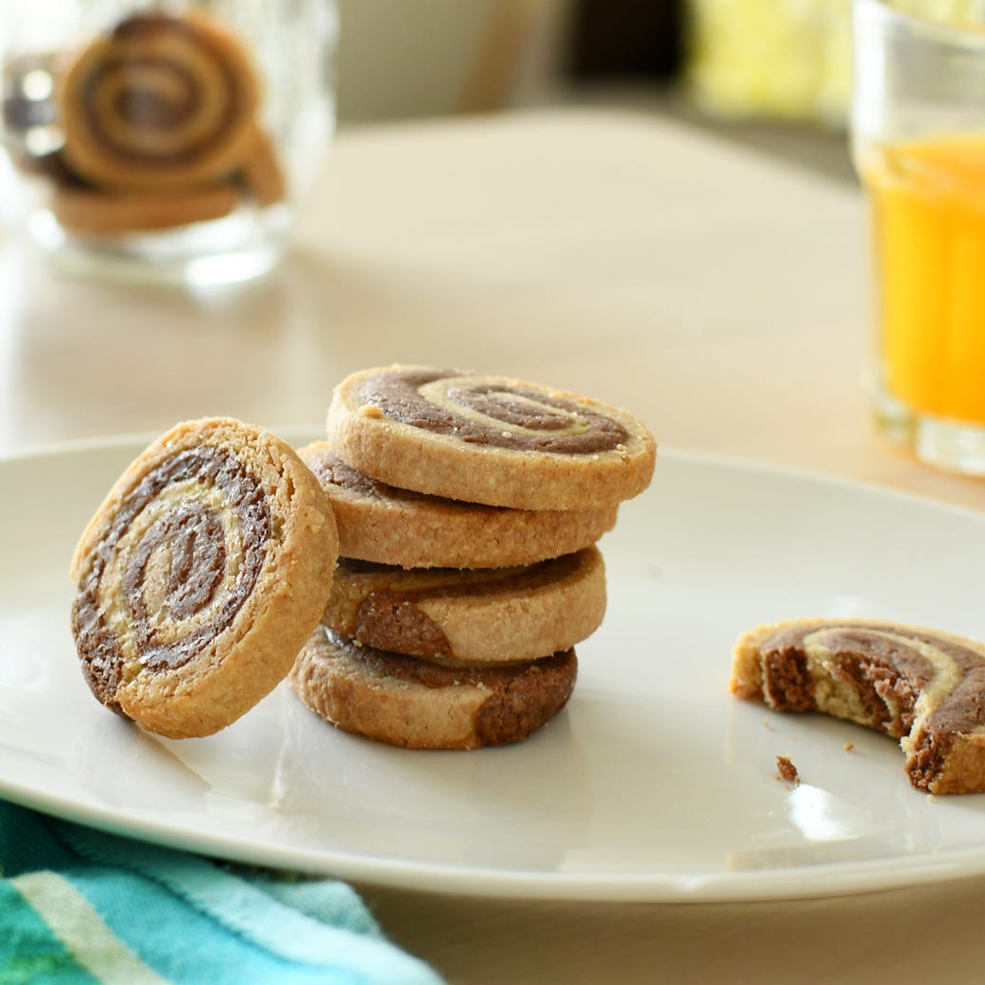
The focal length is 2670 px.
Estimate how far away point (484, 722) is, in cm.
40.2
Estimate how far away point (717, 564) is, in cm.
48.4
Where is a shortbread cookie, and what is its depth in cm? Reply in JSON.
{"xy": [488, 439], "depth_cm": 40.1}
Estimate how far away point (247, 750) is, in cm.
39.9
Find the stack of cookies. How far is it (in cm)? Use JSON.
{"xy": [463, 553], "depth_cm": 40.0}
